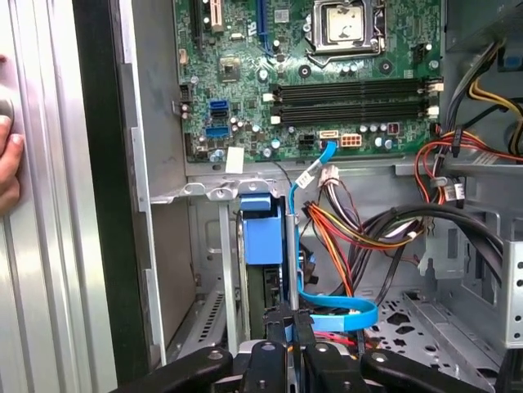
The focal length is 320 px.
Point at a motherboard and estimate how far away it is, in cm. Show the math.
Location: (283, 77)
Edge pixels: (180, 81), (440, 76)
Apparent span = √((440 − 180)² + (81 − 76)²) = 260 px
Actual span ≈ 24.7 cm
Distance from the camera = focal length × actual span / apparent span = 320 × 24.7 / 260 = 30.4 cm
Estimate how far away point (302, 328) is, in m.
0.138
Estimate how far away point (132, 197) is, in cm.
17.2
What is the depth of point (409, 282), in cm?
34.3
